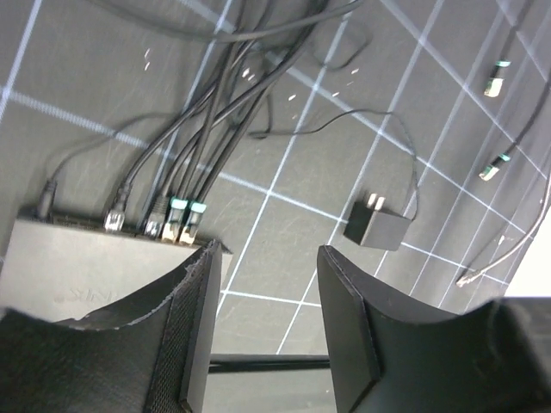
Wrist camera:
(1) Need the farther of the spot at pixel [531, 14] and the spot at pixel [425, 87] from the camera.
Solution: spot at pixel [531, 14]
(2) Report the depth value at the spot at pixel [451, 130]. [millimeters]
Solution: 445
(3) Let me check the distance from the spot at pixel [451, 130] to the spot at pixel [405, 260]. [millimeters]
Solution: 189
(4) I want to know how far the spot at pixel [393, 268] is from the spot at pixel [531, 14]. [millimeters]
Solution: 396
